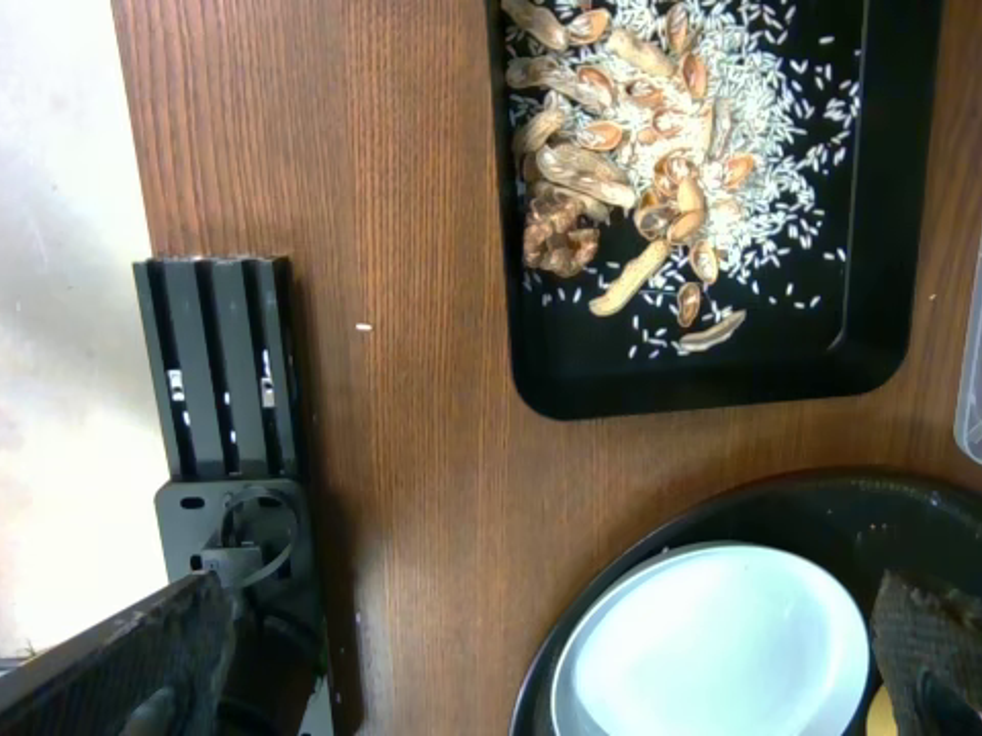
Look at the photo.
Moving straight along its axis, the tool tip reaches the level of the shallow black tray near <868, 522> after 9.1 in.
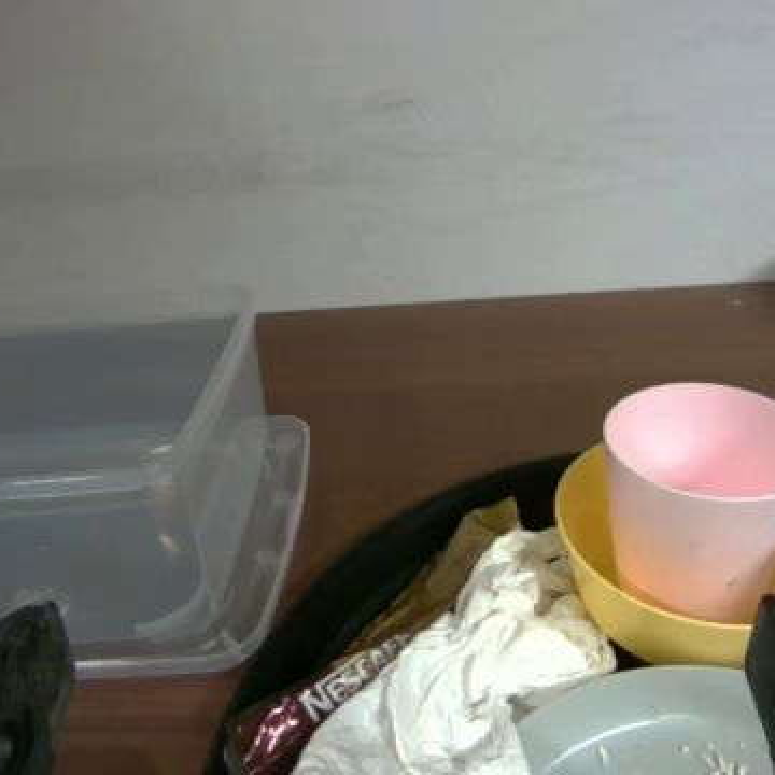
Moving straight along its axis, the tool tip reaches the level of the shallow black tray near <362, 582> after 6.9 in.
